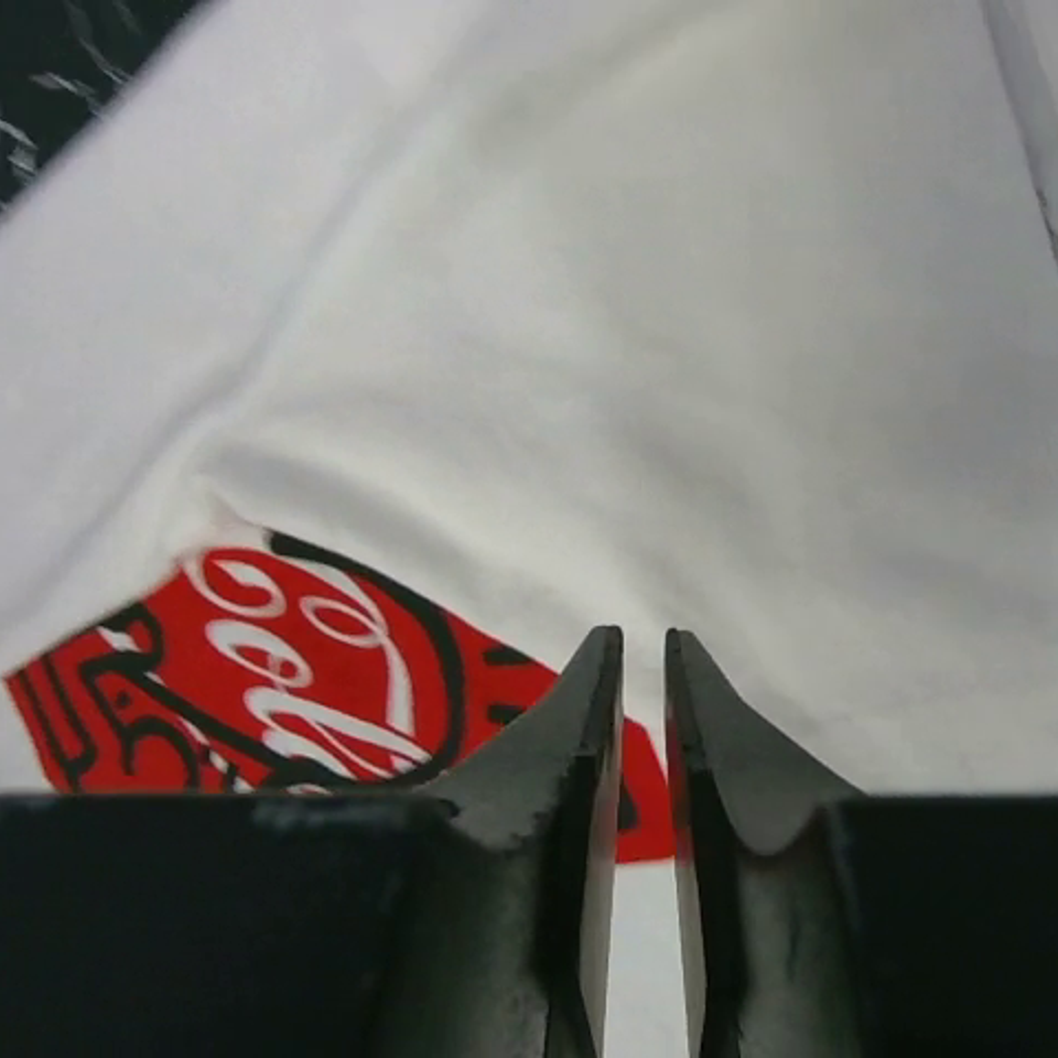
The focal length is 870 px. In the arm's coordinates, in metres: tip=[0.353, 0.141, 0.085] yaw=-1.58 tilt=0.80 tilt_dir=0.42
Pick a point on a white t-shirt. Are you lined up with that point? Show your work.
White t-shirt: at (644, 318)
Where the gripper would land, going straight down: (746, 580)
Offset right in the picture ≈ -0.023 m
Offset up in the picture ≈ 0.061 m
Picture right, in the arm's axes = (cos(yaw), sin(yaw)) = (cos(-1.58), sin(-1.58)) = (-0.009, -1.000)
Picture up, in the arm's axes = (-sin(yaw), cos(yaw)) = (1.000, -0.009)
Move = offset right * picture right + offset up * picture up = -0.023 * (-0.009, -1.000) + 0.061 * (1.000, -0.009) = (0.061, 0.022) m
Goal = tip + move = (0.353, 0.141) + (0.061, 0.022) = (0.414, 0.163) m
Distance to move = sqrt(0.061^2 + 0.022^2) = 0.065 m
Lined up (within 0.02 m)? 0.065 >= 0.02, so no
